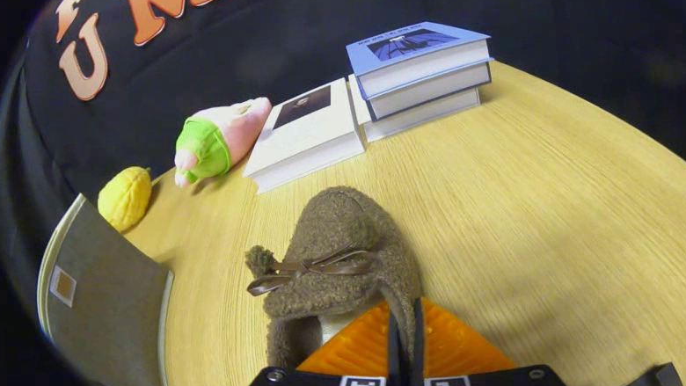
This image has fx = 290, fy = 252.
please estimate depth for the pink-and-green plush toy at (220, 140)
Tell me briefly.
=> 43.8 cm from the camera.
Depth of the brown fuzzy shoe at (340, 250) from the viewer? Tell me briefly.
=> It's about 15.6 cm away.
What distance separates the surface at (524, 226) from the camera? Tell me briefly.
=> About 18.5 cm.
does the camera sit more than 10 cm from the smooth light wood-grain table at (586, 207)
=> Yes
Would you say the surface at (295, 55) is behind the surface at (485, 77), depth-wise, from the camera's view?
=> Yes
